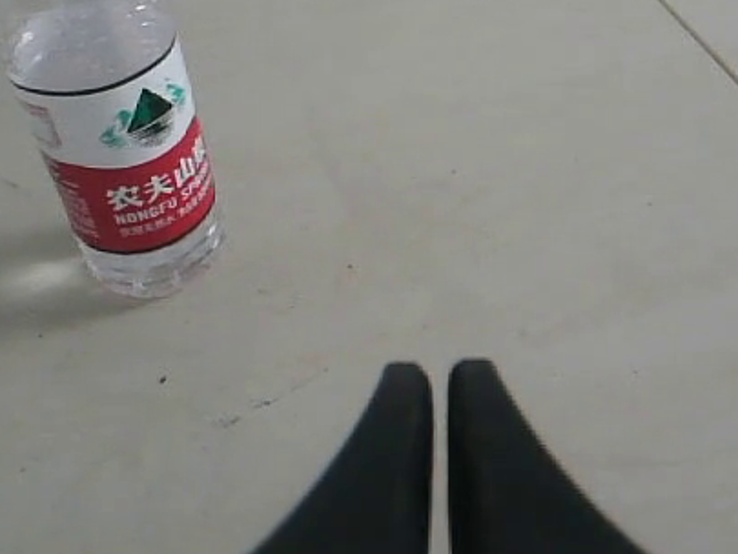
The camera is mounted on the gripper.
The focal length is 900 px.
1. Depth reading at the spot at (645,421) in metres? Answer in a sentence.
It's roughly 0.374 meters from the lens.
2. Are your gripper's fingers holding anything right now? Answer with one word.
No
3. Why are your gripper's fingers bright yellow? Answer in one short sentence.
My gripper's fingers are actually black, not bright yellow.
4. Estimate the distance between the camera and the spot at (144,458). Use metres. Tell me briefly.
Somewhere near 0.380 meters.
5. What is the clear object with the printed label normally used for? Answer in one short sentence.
It is normally used for holding drinking water.
6. Distance between the spot at (580,323) and the bottle @ (112,93) please
Use metres. Tell me briefly.
Looks like 0.223 meters.
7. How much farther from the camera is the spot at (130,316) than the bottle @ (112,93) in metres? Answer in a sentence.
I'd say 0.087 meters.
